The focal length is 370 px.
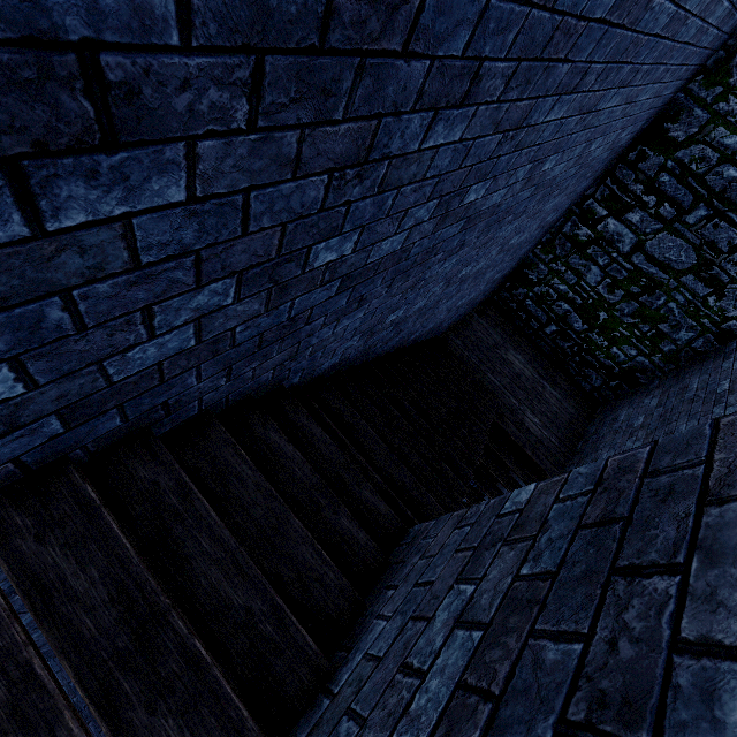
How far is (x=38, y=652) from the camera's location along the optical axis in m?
1.18

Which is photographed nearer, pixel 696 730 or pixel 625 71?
pixel 696 730

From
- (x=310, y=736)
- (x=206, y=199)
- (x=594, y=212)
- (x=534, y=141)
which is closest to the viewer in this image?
(x=206, y=199)

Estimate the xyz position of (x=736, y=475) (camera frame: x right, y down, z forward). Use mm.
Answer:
(888, 257, 889)

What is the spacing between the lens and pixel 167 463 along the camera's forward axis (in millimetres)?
1881

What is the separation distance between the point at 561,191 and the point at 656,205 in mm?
3013

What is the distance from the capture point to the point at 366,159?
4.92ft

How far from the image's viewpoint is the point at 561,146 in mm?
3477

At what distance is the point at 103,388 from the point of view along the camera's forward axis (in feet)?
4.70

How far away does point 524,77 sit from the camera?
192 centimetres

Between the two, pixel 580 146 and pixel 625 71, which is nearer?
pixel 625 71

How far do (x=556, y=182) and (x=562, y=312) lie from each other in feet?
16.6

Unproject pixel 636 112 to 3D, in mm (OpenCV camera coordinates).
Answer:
(3471, -3322, 4777)

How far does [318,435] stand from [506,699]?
2.16 m

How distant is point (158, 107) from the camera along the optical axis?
2.69ft

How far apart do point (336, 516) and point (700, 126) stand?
836 centimetres

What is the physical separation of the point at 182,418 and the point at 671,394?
858 cm

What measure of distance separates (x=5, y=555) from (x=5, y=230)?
50.8 inches

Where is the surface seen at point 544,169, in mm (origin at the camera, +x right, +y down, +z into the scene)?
(1755, -1986, 3684)

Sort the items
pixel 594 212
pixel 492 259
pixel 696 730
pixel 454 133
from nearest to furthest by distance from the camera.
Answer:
pixel 696 730 → pixel 454 133 → pixel 492 259 → pixel 594 212

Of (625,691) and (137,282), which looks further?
(137,282)

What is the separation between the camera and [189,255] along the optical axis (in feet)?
4.00

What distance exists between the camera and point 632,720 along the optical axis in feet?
2.06
